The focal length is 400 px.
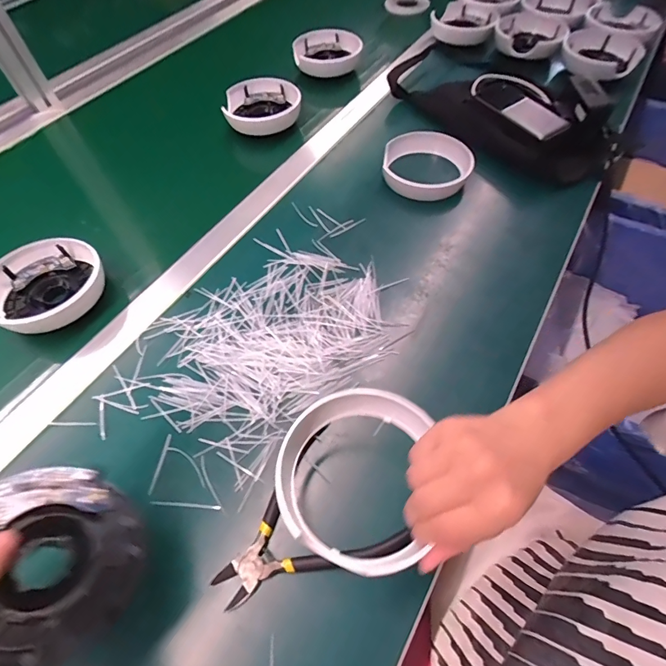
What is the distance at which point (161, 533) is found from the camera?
1.022ft

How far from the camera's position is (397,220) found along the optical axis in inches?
19.38

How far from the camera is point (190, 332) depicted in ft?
1.341

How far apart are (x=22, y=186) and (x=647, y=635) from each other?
1186 millimetres

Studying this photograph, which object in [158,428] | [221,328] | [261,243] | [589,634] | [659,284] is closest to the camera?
[589,634]

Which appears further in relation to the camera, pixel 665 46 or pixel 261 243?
pixel 665 46

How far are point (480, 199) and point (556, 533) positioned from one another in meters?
0.405

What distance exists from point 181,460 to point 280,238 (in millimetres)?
272

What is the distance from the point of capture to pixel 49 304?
0.432 metres

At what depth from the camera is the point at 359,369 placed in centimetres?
38.1

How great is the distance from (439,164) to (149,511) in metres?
0.543

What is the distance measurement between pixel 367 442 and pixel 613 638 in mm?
199

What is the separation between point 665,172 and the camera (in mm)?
1042

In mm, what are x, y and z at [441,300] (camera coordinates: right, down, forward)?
(116, -35, 425)

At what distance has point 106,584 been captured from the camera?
228mm

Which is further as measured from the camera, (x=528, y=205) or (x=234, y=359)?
(x=528, y=205)

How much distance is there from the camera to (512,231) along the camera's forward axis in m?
0.478

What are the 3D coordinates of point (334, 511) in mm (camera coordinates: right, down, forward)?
(1, 149, 333)

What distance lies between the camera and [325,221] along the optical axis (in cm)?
49.5

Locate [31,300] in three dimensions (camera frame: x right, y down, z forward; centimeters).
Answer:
(-32.2, -3.5, 42.5)

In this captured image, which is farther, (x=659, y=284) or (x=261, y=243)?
(x=659, y=284)

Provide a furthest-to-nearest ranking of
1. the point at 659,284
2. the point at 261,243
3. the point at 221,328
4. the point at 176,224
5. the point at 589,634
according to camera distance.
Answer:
the point at 176,224, the point at 659,284, the point at 261,243, the point at 221,328, the point at 589,634

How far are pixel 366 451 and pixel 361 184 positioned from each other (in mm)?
367
